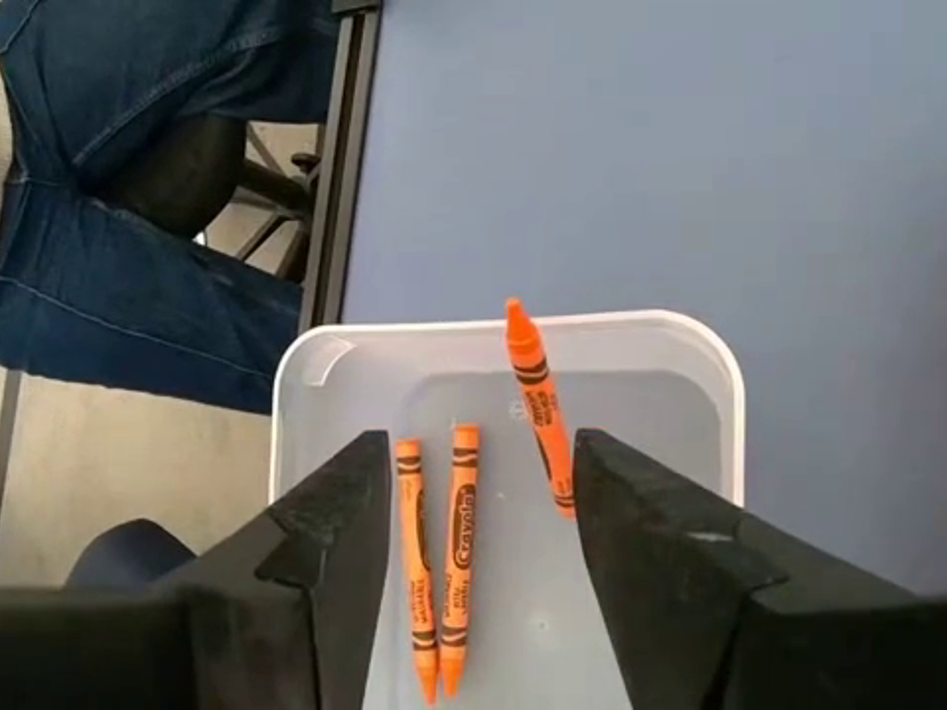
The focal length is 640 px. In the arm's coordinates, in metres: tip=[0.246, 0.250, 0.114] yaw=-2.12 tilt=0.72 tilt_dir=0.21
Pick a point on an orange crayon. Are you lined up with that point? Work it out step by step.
Orange crayon: pixel (527, 354)
Spot straight below the gripper: (637, 452)
Error right in the picture ≈ -0.008 m
Error up in the picture ≈ 0.023 m
Picture right, in the arm's axes = (cos(yaw), sin(yaw)) = (cos(-2.12), sin(-2.12)) = (-0.522, -0.853)
Picture up, in the arm's axes = (-sin(yaw), cos(yaw)) = (0.853, -0.522)
Move = error right × picture right + error up × picture up = -0.008 × (-0.522, -0.853) + 0.023 × (0.853, -0.522) = (0.024, -0.005) m
Goal = tip + move = (0.246, 0.250) + (0.024, -0.005) = (0.270, 0.245) m
Length of the move = √(0.024² + (-0.005)²) = 0.025 m
Lined up (within 0.02 m)? 0.025 ≥ 0.02, so no
